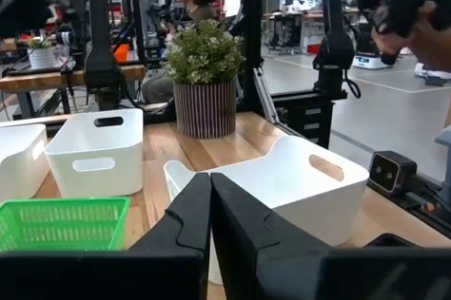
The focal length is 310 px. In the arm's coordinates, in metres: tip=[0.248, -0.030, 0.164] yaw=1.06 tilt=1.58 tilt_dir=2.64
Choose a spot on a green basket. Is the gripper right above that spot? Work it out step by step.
Green basket: at (78, 223)
Going straight down, the gripper lands: below the picture
Error right in the picture ≈ -0.151 m
Error up in the picture ≈ 0.219 m
Picture right, in the arm's axes = (cos(yaw), sin(yaw)) = (cos(1.06), sin(1.06)) = (0.489, 0.872)
Picture up, in the arm's axes = (-sin(yaw), cos(yaw)) = (-0.872, 0.489)
Move = error right × picture right + error up × picture up = -0.151 × (0.489, 0.872) + 0.219 × (-0.872, 0.489) = (-0.265, -0.025) m
Goal = tip + move = (0.248, -0.030) + (-0.265, -0.025) = (-0.017, -0.055) m
Length of the move = √((-0.265)² + (-0.025)²) = 0.266 m
Lined up (within 0.02 m)? 0.266 ≥ 0.02, so no
